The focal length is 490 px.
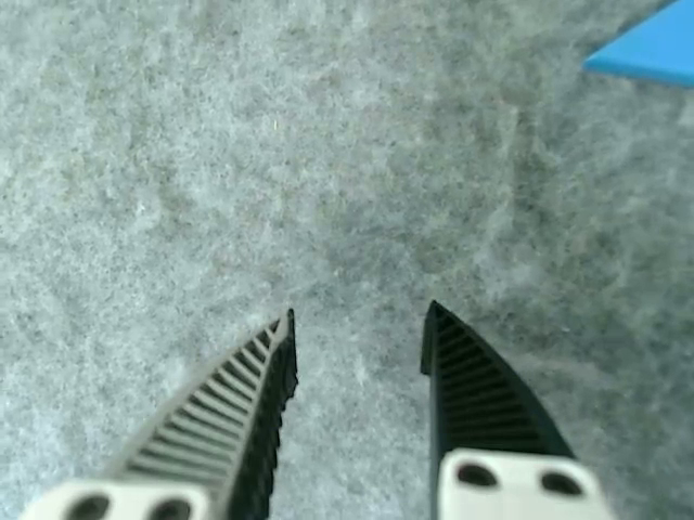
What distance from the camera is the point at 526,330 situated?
125mm

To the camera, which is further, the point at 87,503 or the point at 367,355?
the point at 367,355

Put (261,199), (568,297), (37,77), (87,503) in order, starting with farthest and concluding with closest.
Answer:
(37,77) > (261,199) > (568,297) > (87,503)

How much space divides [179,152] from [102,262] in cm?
4.6

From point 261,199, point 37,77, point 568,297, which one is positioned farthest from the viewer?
point 37,77

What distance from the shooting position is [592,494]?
66 mm

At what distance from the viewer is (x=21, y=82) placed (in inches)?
6.59

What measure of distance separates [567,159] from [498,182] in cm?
1.7

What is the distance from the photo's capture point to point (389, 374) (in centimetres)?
13.6

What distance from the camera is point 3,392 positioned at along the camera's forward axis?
0.179 meters

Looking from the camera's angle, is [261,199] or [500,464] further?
[261,199]

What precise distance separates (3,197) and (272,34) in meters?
0.113

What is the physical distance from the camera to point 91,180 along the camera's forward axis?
0.528 feet

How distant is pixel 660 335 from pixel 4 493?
225mm

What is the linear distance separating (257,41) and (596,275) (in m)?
0.112

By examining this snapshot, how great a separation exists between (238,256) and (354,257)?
3.6 centimetres

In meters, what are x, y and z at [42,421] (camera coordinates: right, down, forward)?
(-0.108, 0.056, 0.175)

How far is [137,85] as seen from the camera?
0.154 meters

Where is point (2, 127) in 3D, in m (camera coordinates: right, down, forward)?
(-0.120, -0.048, 0.171)

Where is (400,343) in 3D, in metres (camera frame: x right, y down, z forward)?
(0.015, 0.022, 0.134)

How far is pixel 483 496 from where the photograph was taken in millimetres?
65

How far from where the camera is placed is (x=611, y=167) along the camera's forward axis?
117 mm
